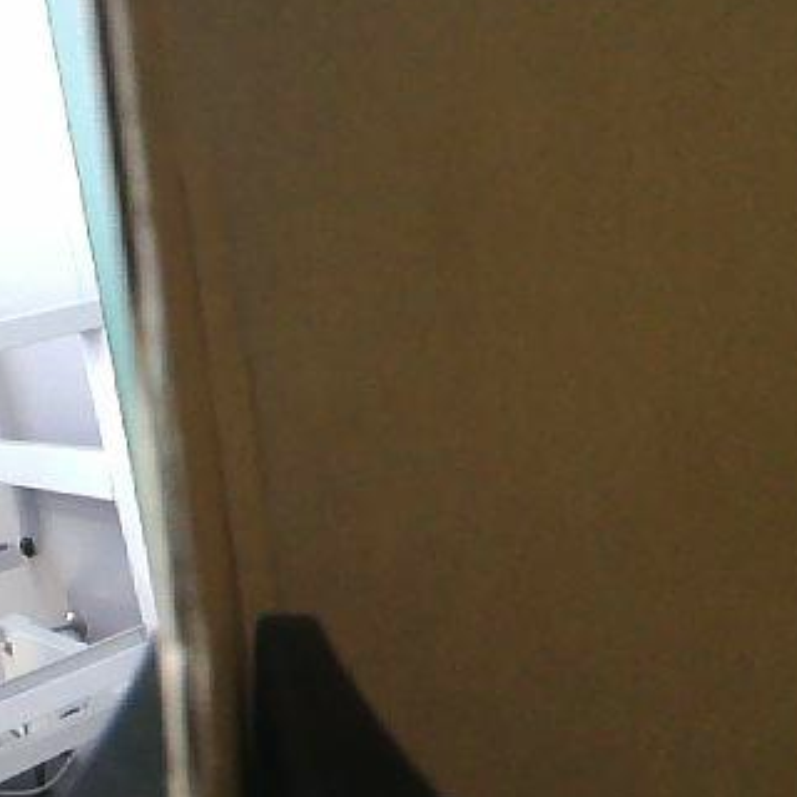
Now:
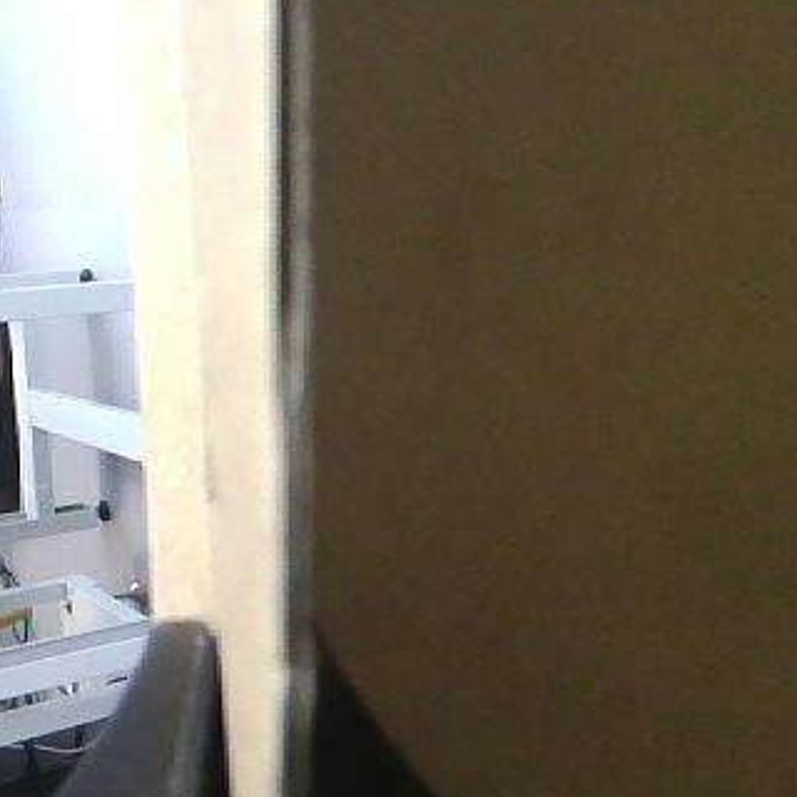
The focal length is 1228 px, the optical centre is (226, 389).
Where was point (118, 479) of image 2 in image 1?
[38, 513]
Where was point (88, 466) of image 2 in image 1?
[6, 506]
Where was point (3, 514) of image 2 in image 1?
out of view
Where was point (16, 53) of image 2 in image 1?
out of view
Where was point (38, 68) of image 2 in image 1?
out of view
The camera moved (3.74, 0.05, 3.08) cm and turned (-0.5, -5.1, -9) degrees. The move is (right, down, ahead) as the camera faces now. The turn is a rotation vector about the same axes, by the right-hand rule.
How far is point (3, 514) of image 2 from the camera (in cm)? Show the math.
In image 1: out of view, so can't triangulate
Depth by eye ≈ 463.5 cm
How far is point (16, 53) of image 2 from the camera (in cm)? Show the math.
In image 1: out of view, so can't triangulate
Depth by eye ≈ 353.0 cm
